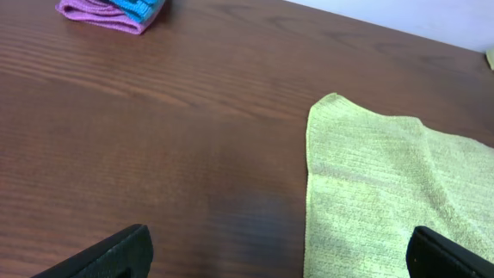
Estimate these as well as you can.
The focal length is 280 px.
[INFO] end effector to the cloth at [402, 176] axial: 194 mm
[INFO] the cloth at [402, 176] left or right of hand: right
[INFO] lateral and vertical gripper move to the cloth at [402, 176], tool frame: 140 mm right / 100 mm down
